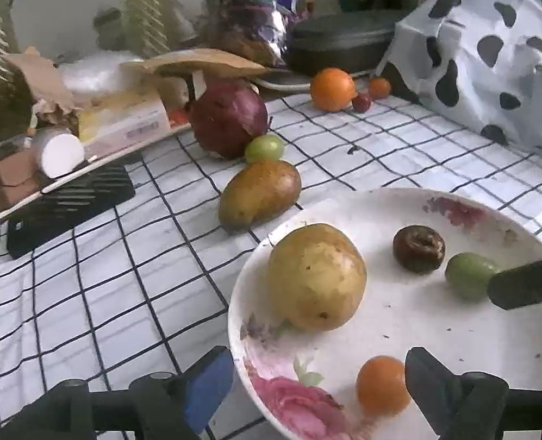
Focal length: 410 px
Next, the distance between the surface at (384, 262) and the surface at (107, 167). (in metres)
It's about 0.313 m.
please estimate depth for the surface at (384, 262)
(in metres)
About 0.260 m from the camera.
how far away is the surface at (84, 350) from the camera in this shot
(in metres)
That's 0.245 m.
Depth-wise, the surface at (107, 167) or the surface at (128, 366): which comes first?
That would be the surface at (128, 366).
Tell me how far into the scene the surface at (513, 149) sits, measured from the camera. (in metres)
About 0.367 m from the camera.
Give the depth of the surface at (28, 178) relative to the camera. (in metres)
That's 0.391 m.
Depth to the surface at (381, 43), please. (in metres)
About 0.487 m.
